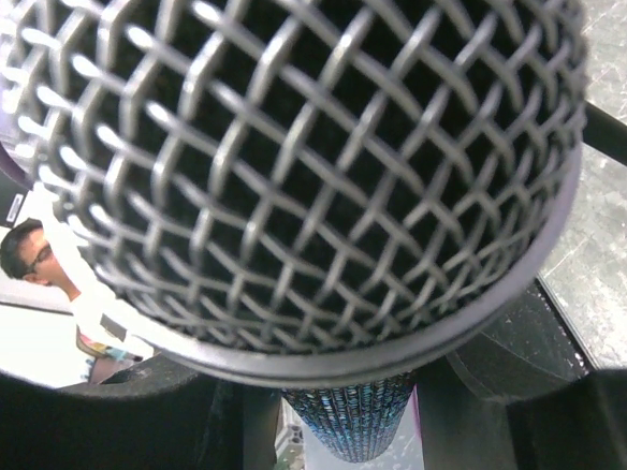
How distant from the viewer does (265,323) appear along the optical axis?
57 millimetres

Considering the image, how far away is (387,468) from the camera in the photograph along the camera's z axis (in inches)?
20.13

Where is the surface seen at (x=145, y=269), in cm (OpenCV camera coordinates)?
(-1.9, 0.4, 5.6)

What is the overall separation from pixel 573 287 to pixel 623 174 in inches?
3.87

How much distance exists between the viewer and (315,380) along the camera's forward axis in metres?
0.061

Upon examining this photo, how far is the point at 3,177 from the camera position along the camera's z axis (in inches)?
32.10

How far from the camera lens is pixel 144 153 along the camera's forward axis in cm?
4.9

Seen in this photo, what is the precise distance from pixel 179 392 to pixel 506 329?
40.4cm

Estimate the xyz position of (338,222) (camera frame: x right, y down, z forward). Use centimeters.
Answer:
(0.3, -0.1, 5.0)

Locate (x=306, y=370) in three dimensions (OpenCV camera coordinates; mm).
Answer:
(-1, 17, 61)

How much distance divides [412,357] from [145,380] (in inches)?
1.60

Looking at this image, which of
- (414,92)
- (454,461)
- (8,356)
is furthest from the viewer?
(8,356)

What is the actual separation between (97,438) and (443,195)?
46 mm

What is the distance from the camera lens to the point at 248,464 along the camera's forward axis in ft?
0.327

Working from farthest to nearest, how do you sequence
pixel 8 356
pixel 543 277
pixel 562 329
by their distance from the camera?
pixel 8 356 > pixel 543 277 > pixel 562 329

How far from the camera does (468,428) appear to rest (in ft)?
0.196

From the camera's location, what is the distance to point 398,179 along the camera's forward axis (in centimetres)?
4.8

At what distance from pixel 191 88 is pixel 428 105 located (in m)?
0.023

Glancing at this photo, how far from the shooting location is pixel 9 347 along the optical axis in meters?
3.177

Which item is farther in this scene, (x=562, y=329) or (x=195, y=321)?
(x=562, y=329)

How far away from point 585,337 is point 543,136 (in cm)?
34.8

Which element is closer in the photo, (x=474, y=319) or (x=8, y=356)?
(x=474, y=319)

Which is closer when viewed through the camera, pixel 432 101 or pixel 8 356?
pixel 432 101
